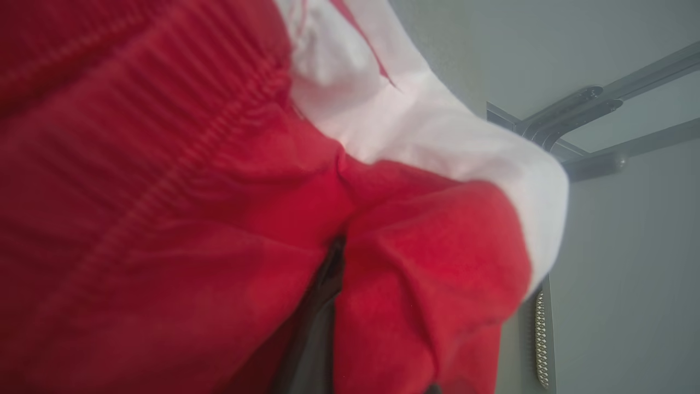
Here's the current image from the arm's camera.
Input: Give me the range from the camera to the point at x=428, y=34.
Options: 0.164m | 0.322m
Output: 0.164m
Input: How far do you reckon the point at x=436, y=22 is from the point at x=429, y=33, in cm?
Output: 1.6cm
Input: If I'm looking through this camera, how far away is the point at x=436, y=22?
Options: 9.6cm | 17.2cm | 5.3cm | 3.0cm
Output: 17.2cm
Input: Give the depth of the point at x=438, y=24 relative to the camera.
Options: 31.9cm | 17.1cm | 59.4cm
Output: 17.1cm
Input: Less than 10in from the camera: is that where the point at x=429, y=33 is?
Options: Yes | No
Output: Yes
